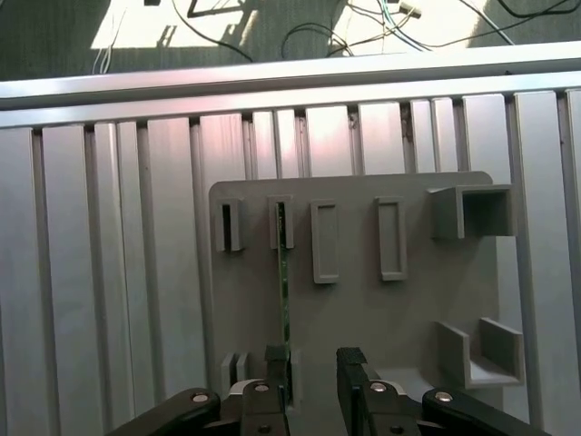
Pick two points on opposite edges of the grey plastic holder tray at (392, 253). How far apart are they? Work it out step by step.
Real span ≈ 20.7 cm
Opposite edges: (213, 310), (498, 298)
Span in the image = √((498 - 213)² + (310 - 298)²) = 285 px
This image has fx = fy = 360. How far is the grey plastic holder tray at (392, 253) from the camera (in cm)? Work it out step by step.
Depth = focal length · real span / span in the image = 360 · 20.7 / 285 = 26.1 cm
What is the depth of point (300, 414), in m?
0.258
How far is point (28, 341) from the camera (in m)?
0.266
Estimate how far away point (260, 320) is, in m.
0.259
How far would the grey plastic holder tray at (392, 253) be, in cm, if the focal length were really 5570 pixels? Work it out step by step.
Depth = focal length · real span / span in the image = 5570 · 20.7 / 285 = 404.6 cm
